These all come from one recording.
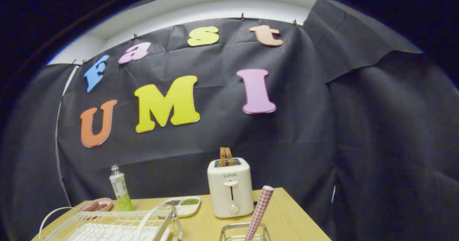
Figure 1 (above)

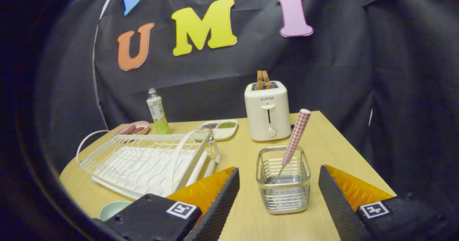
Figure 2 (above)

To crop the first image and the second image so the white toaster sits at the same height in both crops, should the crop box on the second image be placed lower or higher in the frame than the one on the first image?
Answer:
higher
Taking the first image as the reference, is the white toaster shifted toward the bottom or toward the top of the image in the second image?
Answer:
toward the top
